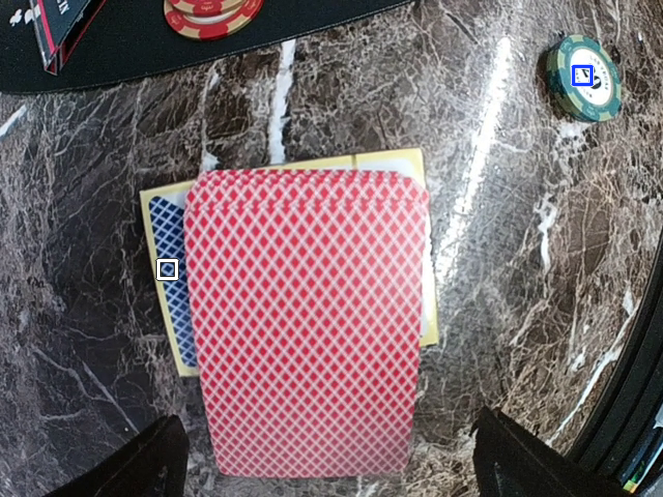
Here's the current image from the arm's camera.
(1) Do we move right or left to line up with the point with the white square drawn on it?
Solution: left
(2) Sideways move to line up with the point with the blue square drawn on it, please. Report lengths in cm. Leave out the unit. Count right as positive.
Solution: 10.6
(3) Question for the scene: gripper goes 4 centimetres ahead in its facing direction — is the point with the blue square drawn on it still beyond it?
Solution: yep
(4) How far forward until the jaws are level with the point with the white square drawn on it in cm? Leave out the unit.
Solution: 3.2
